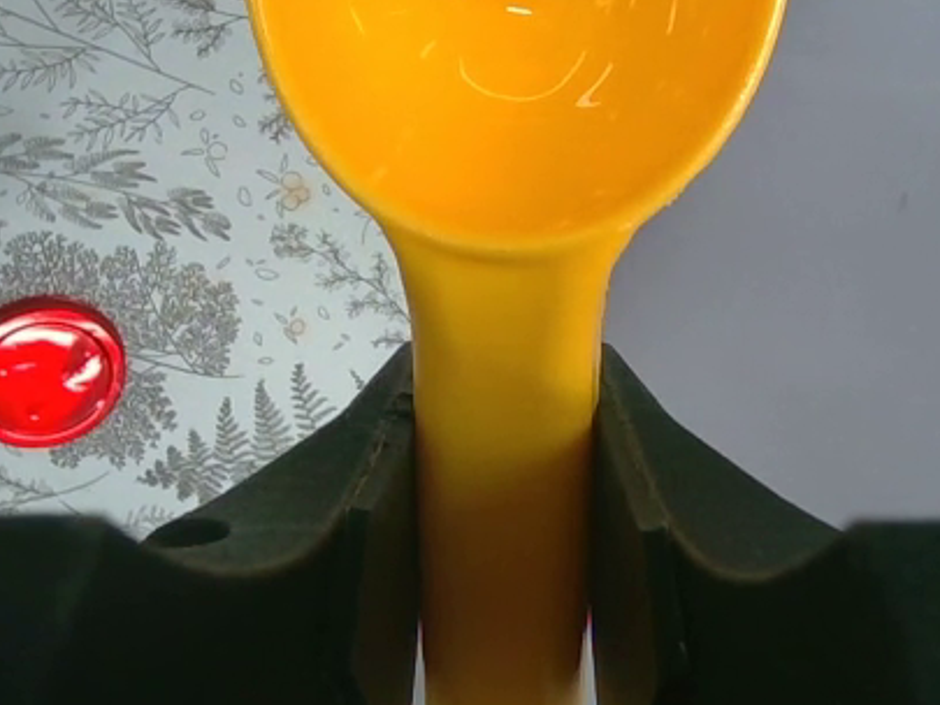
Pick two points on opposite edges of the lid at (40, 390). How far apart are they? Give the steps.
Physical span ~ 6.3 cm
Opposite edges: (40, 298), (40, 446)
Span in pixels = 446 - 298 = 148 px
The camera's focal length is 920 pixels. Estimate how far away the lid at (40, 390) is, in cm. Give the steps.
Depth = focal length * physical span / span in pixels = 920 * 6.3 / 148 = 39.2 cm
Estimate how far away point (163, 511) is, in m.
0.429
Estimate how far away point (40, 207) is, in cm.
36.7
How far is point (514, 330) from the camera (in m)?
0.106
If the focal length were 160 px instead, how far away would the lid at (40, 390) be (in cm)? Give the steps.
Depth = focal length * physical span / span in pixels = 160 * 6.3 / 148 = 6.8 cm
